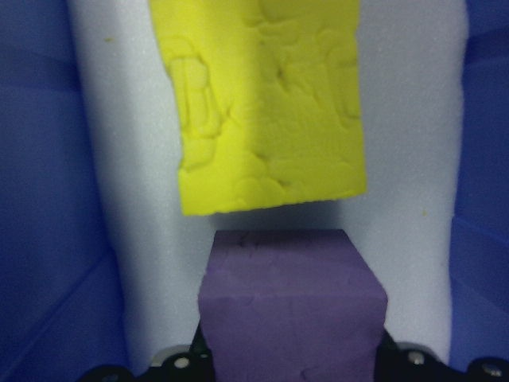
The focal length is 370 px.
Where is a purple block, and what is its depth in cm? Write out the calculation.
Position in the image: (292, 302)
Opposite edges: (199, 306), (386, 306)
Span in pixels = 386 - 199 = 187 px
Physical span ≈ 5.6 cm
Depth = focal length * physical span / span in pixels = 370 * 5.6 / 187 = 11.1 cm
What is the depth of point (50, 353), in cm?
12.2
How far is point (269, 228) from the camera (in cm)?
17.9
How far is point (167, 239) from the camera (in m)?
0.17
